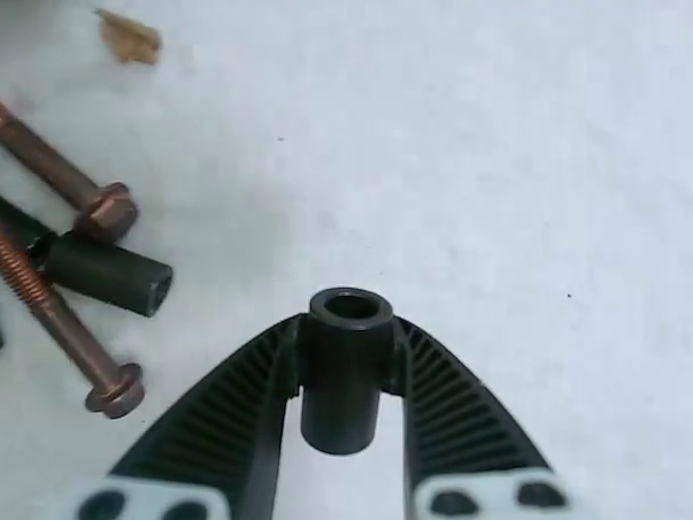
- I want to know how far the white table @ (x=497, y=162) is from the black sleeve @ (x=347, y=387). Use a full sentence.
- The vector from the white table @ (x=497, y=162) to the black sleeve @ (x=347, y=387) has a length of 92mm.
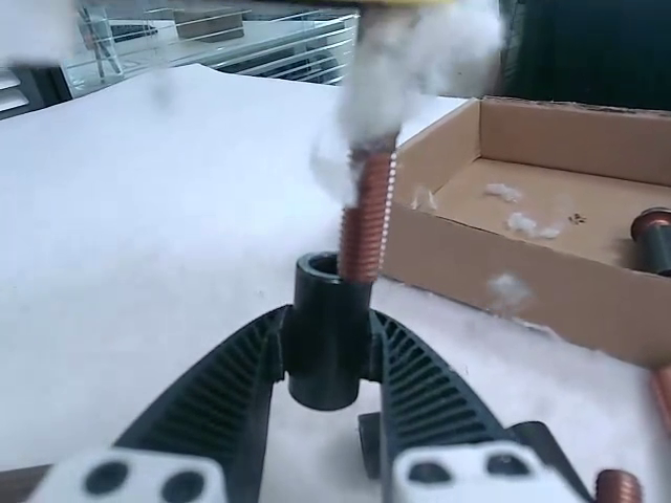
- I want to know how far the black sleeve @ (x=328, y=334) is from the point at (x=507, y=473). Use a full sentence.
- The vector from the black sleeve @ (x=328, y=334) to the point at (x=507, y=473) has a length of 53mm.
